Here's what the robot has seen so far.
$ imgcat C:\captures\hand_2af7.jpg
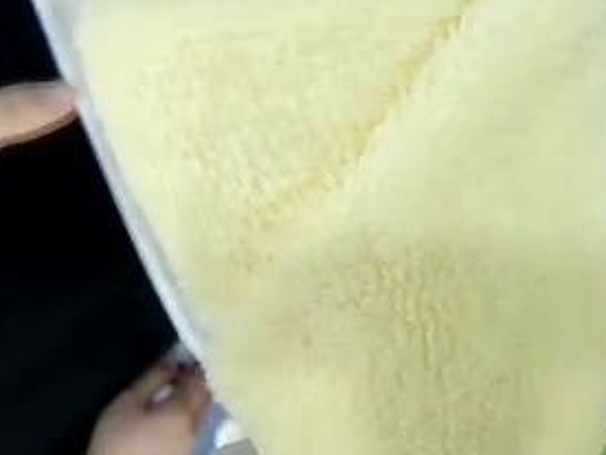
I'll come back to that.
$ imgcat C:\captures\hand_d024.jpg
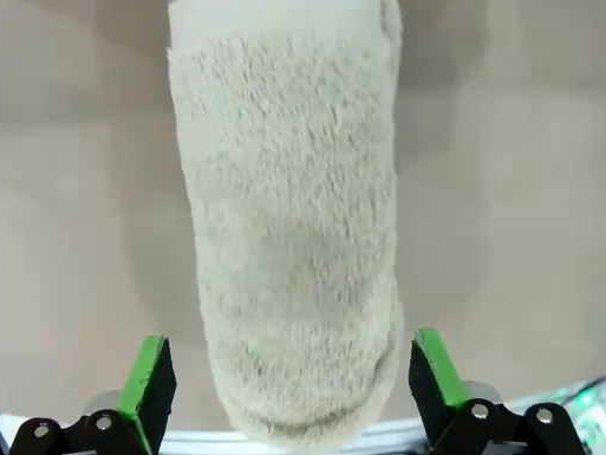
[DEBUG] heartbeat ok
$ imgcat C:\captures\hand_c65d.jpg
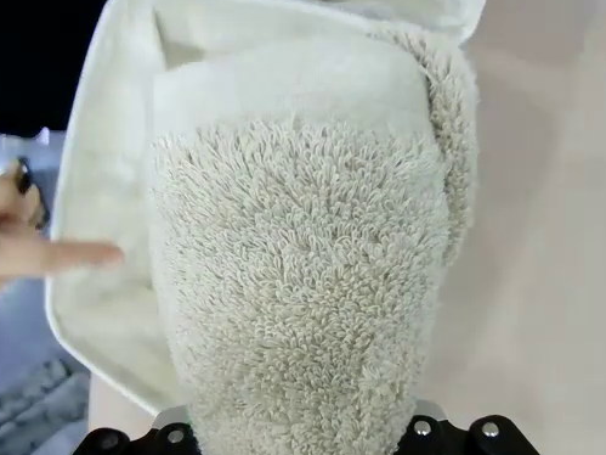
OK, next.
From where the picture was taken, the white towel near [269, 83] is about 0.081 m away.
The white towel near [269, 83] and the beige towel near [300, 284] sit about 0.039 m from each other.
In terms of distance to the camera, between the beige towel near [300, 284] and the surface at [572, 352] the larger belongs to the surface at [572, 352].
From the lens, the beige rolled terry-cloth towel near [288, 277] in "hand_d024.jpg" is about 0.152 m away.
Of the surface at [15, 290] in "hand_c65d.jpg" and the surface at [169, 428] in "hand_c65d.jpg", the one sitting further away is the surface at [15, 290] in "hand_c65d.jpg".
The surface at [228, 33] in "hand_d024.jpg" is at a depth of 0.131 m.
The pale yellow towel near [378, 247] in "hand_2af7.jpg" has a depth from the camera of 0.089 m.
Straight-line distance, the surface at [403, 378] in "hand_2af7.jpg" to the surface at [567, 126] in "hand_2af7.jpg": 0.037 m.
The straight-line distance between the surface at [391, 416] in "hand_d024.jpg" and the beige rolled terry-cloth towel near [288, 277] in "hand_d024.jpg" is 0.192 m.
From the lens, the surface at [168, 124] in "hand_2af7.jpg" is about 0.089 m away.
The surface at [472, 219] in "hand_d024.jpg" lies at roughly 0.239 m from the camera.
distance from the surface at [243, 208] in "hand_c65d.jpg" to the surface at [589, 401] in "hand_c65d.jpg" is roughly 0.377 m
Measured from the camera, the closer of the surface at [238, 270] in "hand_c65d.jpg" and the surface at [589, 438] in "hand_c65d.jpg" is the surface at [238, 270] in "hand_c65d.jpg".
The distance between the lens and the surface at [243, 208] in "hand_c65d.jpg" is 0.081 m.
